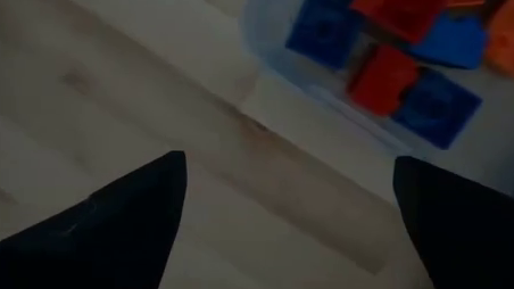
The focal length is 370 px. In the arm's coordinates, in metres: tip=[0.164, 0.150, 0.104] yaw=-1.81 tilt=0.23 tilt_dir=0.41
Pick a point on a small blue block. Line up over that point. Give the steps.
Small blue block: pixel (439, 107)
Where the gripper would land: (303, 99)
Error right in the image ~ 0.070 m
Error up in the image ~ 0.002 m
Image right, in the arm's axes = (cos(yaw), sin(yaw)) = (cos(-1.81), sin(-1.81)) = (-0.237, -0.972)
Image up, in the arm's axes = (-sin(yaw), cos(yaw)) = (0.972, -0.237)
Move = error right * image right + error up * image up = 0.070 * (-0.237, -0.972) + 0.002 * (0.972, -0.237) = (-0.015, -0.069) m
Target = tip + move = (0.164, 0.150) + (-0.015, -0.069) = (0.149, 0.081) m
Length of the move = sqrt((-0.015)**2 + (-0.069)**2) = 0.071 m
Lined up already (within 0.02 m)? 0.071 >= 0.02, so no
